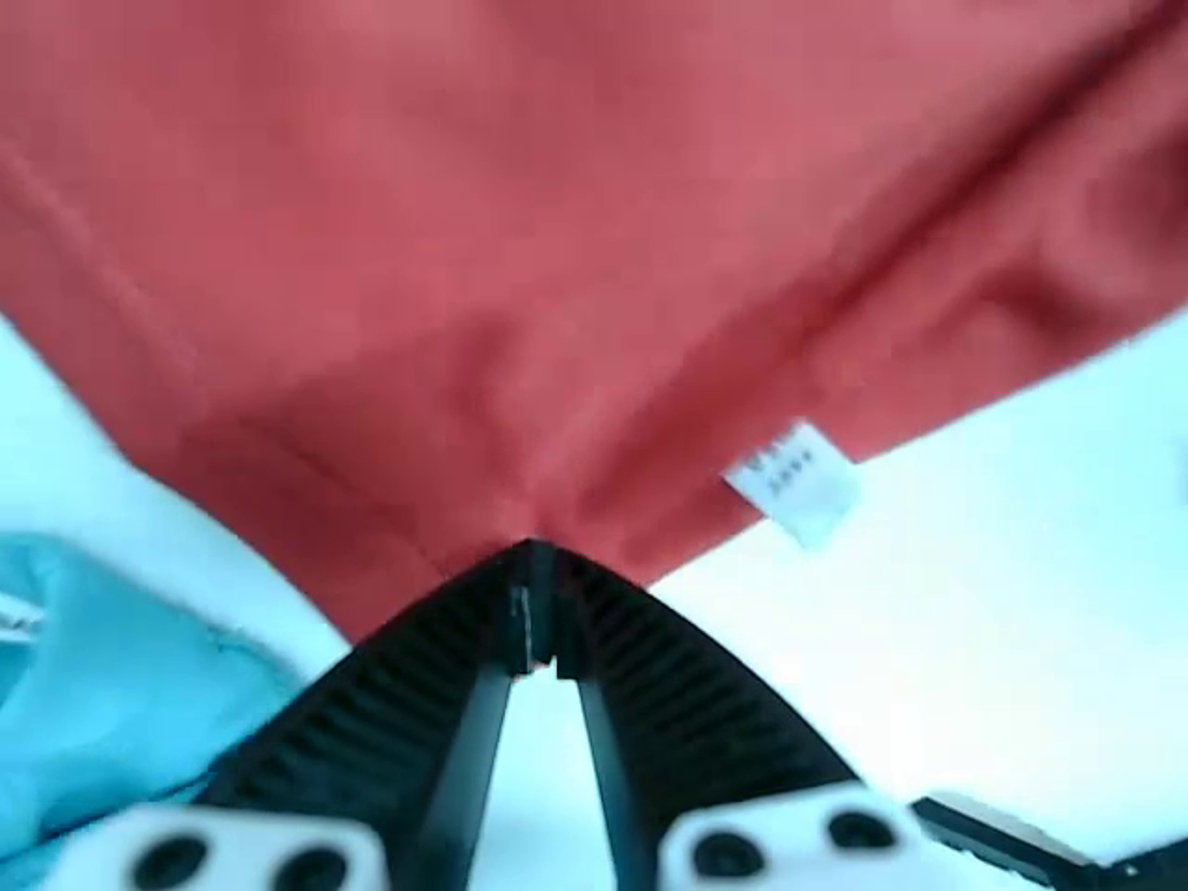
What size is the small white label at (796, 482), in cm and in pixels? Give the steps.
True size ≈ 1.6 cm
Edges: (767, 516), (831, 444)
Size in the image = √((831 − 767)² + (516 − 444)²) = 96 px
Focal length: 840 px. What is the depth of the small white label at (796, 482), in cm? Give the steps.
Depth = focal length × true size / size in the image = 840 × 1.6 / 96 = 14.0 cm
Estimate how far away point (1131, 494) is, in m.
0.14
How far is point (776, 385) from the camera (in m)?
0.13
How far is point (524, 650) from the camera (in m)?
0.12
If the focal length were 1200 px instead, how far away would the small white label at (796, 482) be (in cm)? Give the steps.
Depth = focal length × true size / size in the image = 1200 × 1.6 / 96 = 20.0 cm
